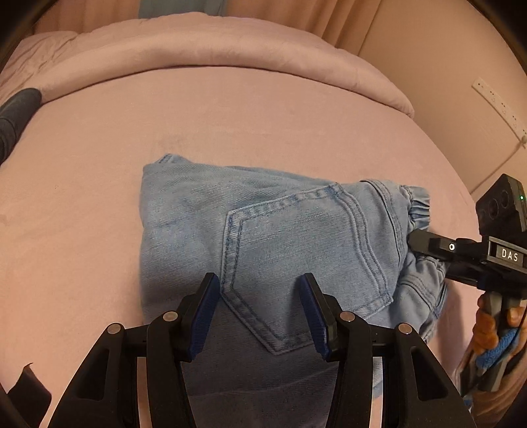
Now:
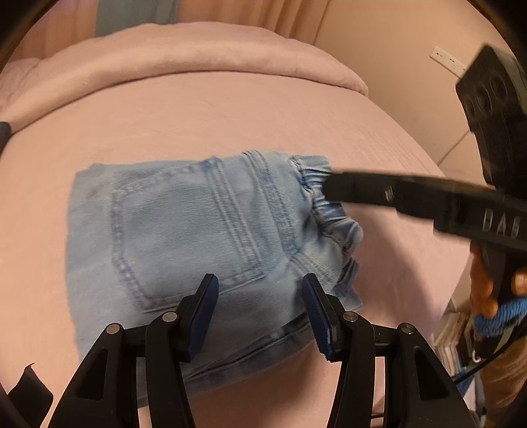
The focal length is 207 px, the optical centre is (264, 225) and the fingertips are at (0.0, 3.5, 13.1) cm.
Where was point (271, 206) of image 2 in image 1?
[396, 237]
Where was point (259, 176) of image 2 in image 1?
[386, 207]
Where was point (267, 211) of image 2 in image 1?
[394, 242]
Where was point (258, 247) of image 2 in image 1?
[386, 275]
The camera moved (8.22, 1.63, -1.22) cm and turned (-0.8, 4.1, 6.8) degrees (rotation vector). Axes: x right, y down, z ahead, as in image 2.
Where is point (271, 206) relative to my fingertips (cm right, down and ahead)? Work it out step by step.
Same point in image 1: (396, 237)
Lens distortion: too large to triangulate
Depth ≈ 13.1 cm
Right of the camera = (x - centre x) × depth / focal length = (271 - 264) × 13.1 / 207 = 0.4 cm
Down from the camera = (y - centre y) × depth / focal length = (206 - 225) × 13.1 / 207 = -1.2 cm
Offset = (right, down, depth) - fingertips = (0.4, -1.2, 13.1) - (0.0, 3.5, 13.1) = (0.4, -4.7, 0.0) cm
Would the fingertips close on that exact spot? no
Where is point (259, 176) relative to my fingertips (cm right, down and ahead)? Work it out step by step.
Same point in image 1: (386, 207)
Lens distortion: too large to triangulate
Depth ≈ 13.4 cm
Right of the camera = (x - centre x) × depth / focal length = (259 - 264) × 13.4 / 207 = -0.3 cm
Down from the camera = (y - centre y) × depth / focal length = (176 - 225) × 13.4 / 207 = -3.2 cm
Offset = (right, down, depth) - fingertips = (-0.3, -3.2, 13.4) - (0.0, 3.5, 13.1) = (-0.3, -6.7, 0.3) cm
Would the fingertips close on that exact spot? no
